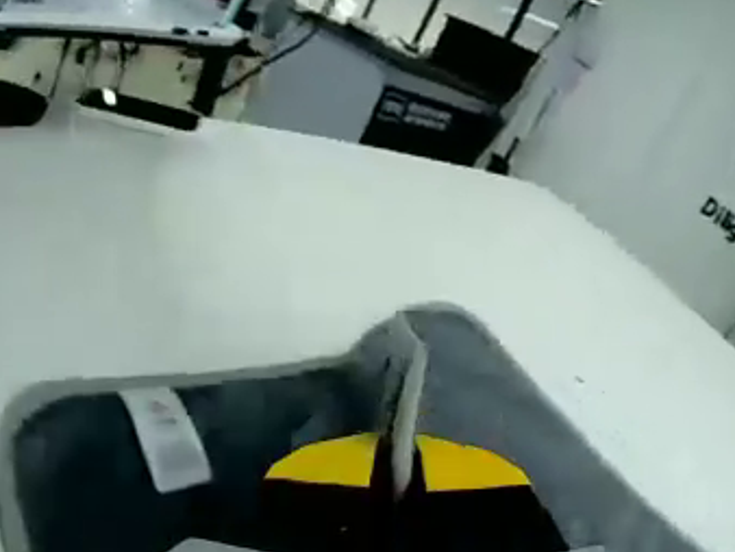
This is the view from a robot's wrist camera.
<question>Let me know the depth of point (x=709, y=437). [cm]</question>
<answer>Point (x=709, y=437) sits 40.1cm from the camera.</answer>
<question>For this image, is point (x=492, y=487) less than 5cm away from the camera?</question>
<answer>No.</answer>
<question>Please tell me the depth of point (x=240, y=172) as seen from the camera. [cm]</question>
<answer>The depth of point (x=240, y=172) is 45.9cm.</answer>
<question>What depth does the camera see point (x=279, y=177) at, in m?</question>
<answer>Along the camera's viewing axis, point (x=279, y=177) is 0.494m out.</answer>
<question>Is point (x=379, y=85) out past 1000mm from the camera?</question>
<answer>Yes.</answer>
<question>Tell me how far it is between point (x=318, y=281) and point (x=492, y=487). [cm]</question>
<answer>The straight-line distance between point (x=318, y=281) and point (x=492, y=487) is 29.2cm.</answer>
